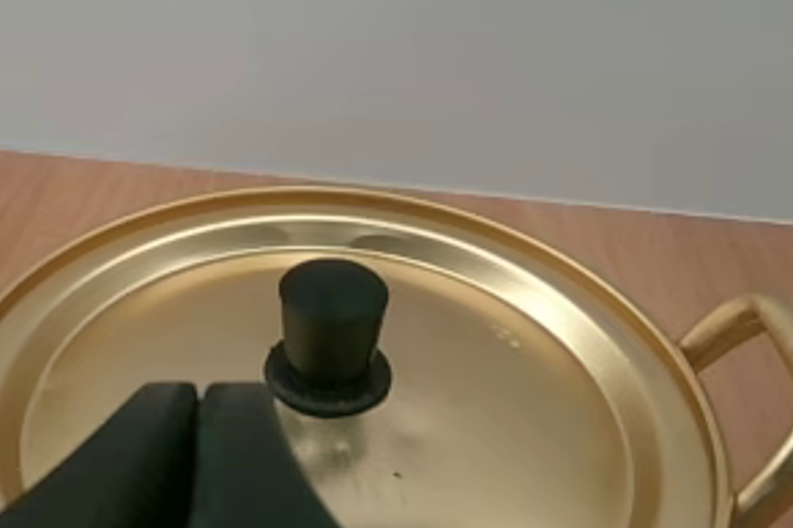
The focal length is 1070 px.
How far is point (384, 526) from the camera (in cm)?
19.8
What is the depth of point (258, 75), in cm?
42.2
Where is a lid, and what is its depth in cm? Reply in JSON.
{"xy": [534, 477], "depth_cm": 21.7}
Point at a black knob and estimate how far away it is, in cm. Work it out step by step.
Position in the image: (329, 367)
Opposite edges: (328, 258), (328, 417)
Span in pixels = 417 - 258 = 159 px
True span ≈ 3.3 cm
Depth = focal length * true span / span in pixels = 1070 * 3.3 / 159 = 22.2 cm
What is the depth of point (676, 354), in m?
0.246
